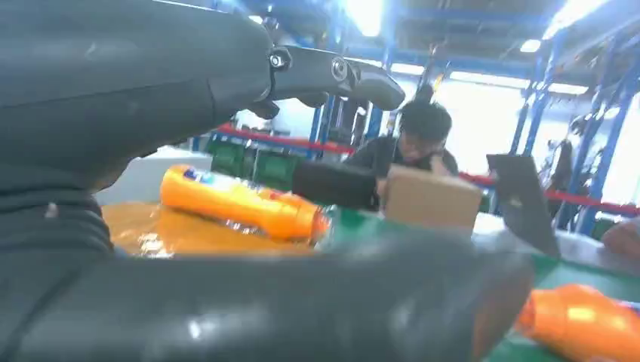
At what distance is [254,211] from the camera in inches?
18.32

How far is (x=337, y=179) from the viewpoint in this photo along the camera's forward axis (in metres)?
0.86

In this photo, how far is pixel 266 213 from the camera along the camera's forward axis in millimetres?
461

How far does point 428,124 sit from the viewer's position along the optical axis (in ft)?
4.06

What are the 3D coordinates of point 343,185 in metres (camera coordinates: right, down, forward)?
(0.052, 0.006, 0.851)

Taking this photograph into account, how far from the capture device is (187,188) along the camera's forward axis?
0.49 m

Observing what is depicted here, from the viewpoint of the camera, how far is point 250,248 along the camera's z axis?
1.451 feet

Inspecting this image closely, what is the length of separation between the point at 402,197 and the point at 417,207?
42mm

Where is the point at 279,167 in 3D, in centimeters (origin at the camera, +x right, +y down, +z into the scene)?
(-37.6, -13.6, 274.9)

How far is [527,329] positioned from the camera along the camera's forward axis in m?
0.30

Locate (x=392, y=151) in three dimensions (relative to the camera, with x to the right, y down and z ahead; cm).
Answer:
(30.4, -13.7, 142.7)

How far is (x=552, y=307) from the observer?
11.58 inches

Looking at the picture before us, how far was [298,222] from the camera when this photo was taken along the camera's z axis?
45.6cm
